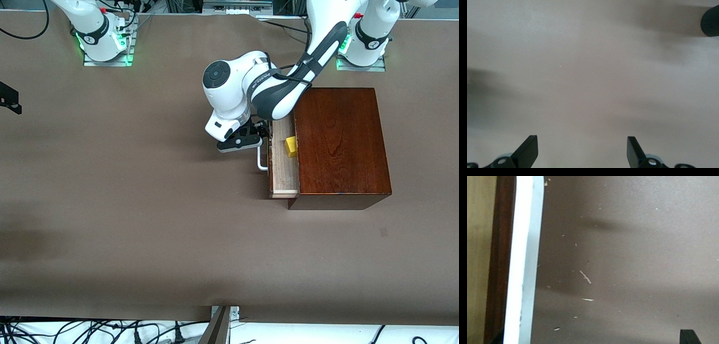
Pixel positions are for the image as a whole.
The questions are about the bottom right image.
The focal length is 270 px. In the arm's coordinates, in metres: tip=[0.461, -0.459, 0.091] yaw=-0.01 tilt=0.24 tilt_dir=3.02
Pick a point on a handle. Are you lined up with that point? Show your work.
Handle: at (523, 273)
Where the gripper would land: (631, 292)
Offset right in the picture ≈ -0.015 m
Offset up in the picture ≈ 0.050 m
Picture right, in the arm's axes = (cos(yaw), sin(yaw)) = (cos(-0.01), sin(-0.01)) = (1.000, -0.010)
Picture up, in the arm's axes = (-sin(yaw), cos(yaw)) = (0.010, 1.000)
Move = offset right × picture right + offset up × picture up = -0.015 × (1.000, -0.010) + 0.050 × (0.010, 1.000) = (-0.014, 0.050) m
Goal = tip + move = (0.461, -0.459) + (-0.014, 0.050) = (0.447, -0.409) m
Distance to move = √((-0.014)² + 0.050²) = 0.052 m
Lined up (within 0.02 m)? 0.052 ≥ 0.02, so no
